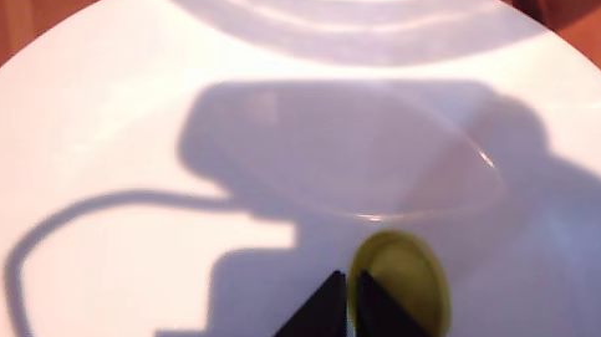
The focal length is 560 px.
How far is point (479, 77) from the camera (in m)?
0.15
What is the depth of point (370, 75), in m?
0.15
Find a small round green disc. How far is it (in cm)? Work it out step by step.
Pixel: (396, 258)
Edge pixels: (350, 272), (448, 292)
Size in pixels = sqrt((448 - 350)^2 + (292 - 272)^2) = 100 px
True size: about 2.5 cm
Distance from the camera = focal length * true size / size in pixels = 560 * 2.5 / 100 = 14.0 cm
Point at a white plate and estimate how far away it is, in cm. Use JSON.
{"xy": [193, 149], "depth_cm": 15.3}
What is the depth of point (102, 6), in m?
0.15
